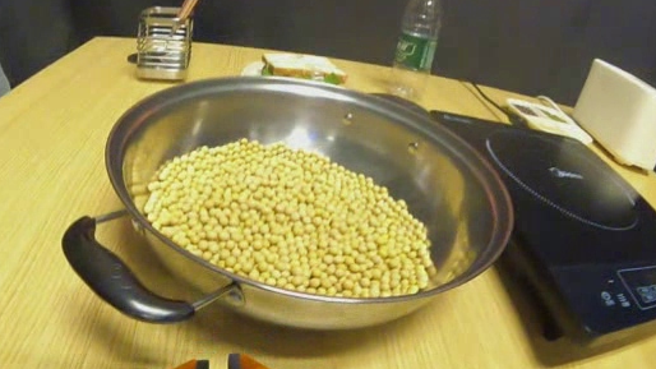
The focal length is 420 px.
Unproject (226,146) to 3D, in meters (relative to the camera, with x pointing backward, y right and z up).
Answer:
(-0.336, -0.085, 0.037)

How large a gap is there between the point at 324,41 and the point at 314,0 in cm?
10.2

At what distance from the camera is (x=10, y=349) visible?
15.1 cm

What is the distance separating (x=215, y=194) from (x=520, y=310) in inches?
10.07

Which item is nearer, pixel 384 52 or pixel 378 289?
pixel 378 289

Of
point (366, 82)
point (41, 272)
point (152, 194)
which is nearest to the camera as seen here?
point (41, 272)

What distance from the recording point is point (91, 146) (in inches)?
13.47

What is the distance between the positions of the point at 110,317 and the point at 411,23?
0.569 metres

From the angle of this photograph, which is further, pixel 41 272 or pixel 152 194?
pixel 152 194

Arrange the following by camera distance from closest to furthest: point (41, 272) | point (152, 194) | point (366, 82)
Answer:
point (41, 272) < point (152, 194) < point (366, 82)

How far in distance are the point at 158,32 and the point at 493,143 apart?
445mm

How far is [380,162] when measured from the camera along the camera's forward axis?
1.180ft

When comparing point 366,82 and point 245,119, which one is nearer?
point 245,119

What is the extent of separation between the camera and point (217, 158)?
0.320m

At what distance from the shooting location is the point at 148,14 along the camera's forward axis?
18.30 inches

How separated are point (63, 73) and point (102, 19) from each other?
361 mm

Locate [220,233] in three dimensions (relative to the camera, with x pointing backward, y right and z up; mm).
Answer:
(-254, -69, -36)

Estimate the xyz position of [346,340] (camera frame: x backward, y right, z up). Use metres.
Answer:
(-0.228, 0.016, -0.104)

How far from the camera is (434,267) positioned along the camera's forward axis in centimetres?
27.1

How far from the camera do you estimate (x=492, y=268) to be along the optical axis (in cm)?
31.7

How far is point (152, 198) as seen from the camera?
26.1cm

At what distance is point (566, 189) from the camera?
37.4 centimetres

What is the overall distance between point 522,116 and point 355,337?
0.575m
